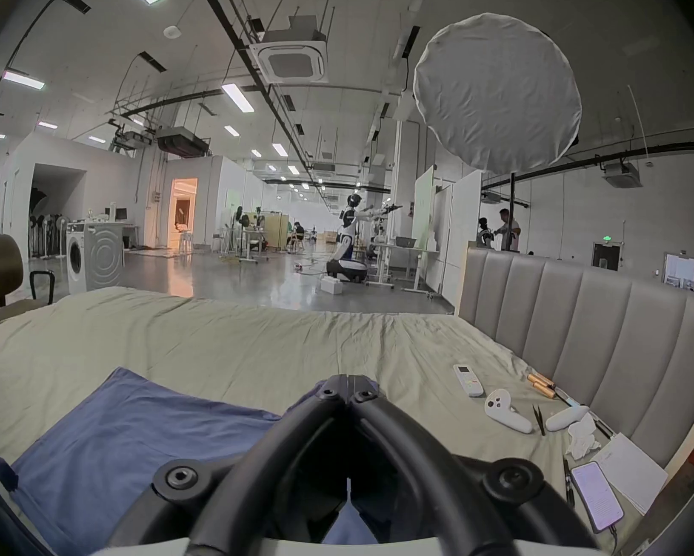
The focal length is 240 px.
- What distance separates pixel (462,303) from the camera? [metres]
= 1.06
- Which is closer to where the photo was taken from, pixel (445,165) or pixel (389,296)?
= pixel (389,296)
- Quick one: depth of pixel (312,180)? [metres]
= 7.00
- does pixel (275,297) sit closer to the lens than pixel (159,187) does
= Yes.
